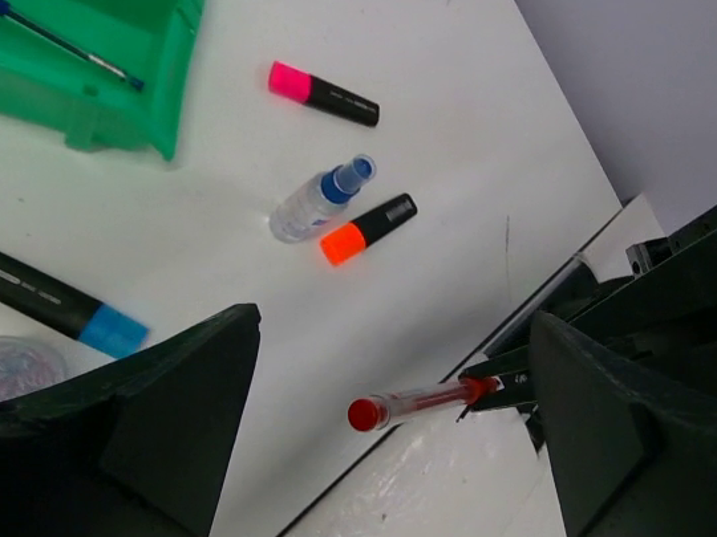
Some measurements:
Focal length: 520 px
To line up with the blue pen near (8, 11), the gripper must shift left.
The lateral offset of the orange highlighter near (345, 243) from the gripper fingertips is 2.0 inches to the left.
